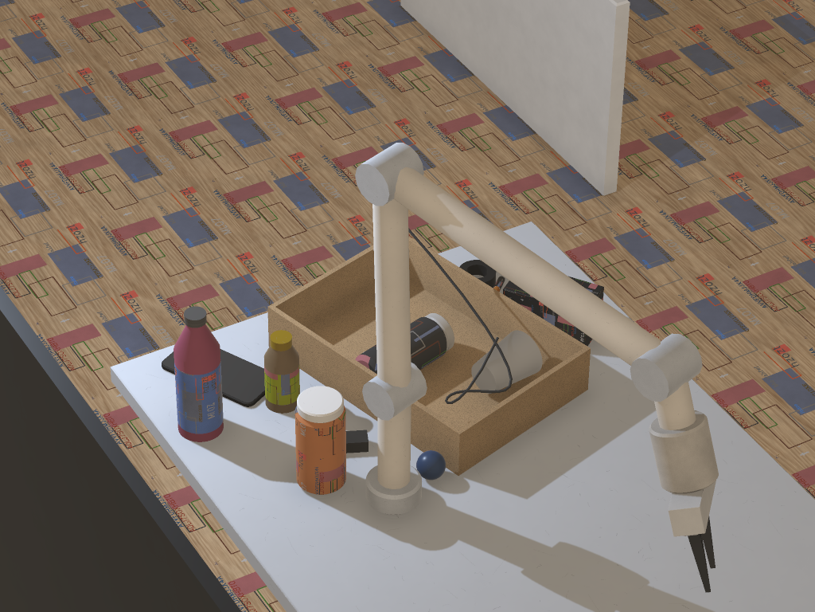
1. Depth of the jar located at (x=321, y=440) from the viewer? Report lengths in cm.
Approx. 355 cm
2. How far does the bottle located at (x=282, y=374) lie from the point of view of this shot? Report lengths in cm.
Approx. 371 cm
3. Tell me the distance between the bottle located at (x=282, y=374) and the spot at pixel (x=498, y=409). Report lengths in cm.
Approx. 30 cm
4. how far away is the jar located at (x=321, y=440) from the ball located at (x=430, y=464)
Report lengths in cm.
Approx. 16 cm
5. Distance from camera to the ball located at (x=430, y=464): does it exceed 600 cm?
No
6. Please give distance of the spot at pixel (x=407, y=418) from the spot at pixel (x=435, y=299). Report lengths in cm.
Approx. 47 cm
